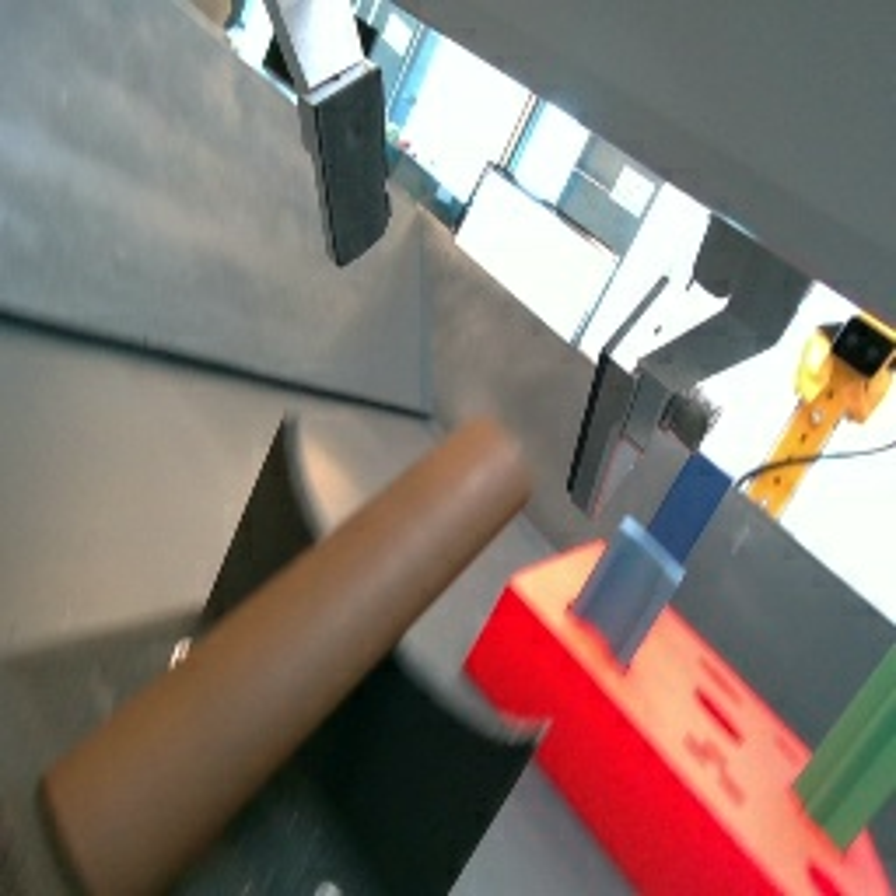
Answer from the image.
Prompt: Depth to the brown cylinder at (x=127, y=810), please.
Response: roughly 12 centimeters

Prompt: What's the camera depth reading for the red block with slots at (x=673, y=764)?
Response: roughly 26 centimeters

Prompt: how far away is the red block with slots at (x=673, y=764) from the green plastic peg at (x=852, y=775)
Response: roughly 13 centimeters

